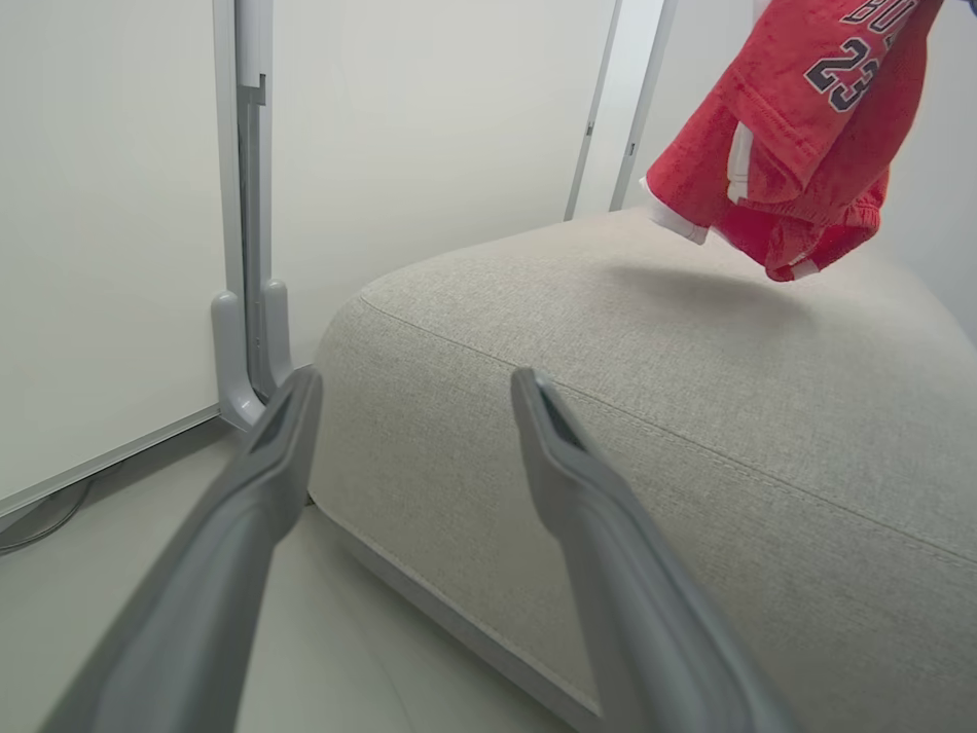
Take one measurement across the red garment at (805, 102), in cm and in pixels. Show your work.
Actual size ≈ 12.2 cm
Endpoints: (738, 54), (888, 163)
Size in pixels = √((888 − 738)² + (163 − 54)²) = 185 px
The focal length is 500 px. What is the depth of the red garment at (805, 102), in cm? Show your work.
Distance = focal length × actual size / size in pixels = 500 × 12.2 / 185 = 33.0 cm
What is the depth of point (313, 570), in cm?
57.1
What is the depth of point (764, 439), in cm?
28.5
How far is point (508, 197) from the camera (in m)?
1.183
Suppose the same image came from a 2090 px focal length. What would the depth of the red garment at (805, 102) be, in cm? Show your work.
Distance = focal length × actual size / size in pixels = 2090 × 12.2 / 185 = 137.8 cm
